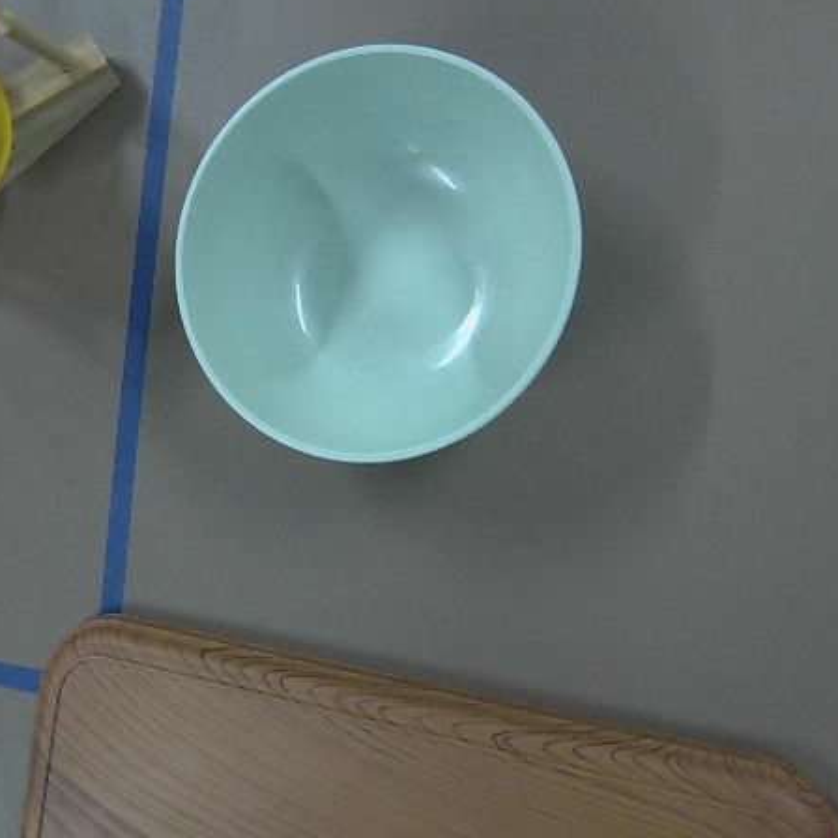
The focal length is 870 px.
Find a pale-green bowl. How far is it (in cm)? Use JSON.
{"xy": [380, 249], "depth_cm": 33.1}
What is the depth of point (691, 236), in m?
0.306
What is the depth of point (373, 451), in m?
0.275
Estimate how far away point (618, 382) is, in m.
0.310
